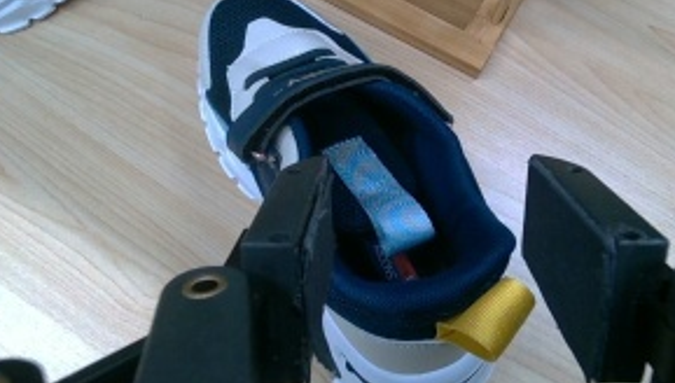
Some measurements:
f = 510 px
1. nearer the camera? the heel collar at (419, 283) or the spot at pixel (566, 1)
The heel collar at (419, 283) is nearer.
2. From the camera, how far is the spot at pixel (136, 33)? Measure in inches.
It's roughly 11.9 in from the lens.
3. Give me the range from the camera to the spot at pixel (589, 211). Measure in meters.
0.078 m or so.
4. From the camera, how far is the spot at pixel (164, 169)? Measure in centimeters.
It's 27.1 cm away.
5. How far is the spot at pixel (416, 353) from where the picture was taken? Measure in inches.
7.3 in, roughly.
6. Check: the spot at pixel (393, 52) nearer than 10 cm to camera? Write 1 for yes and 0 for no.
0
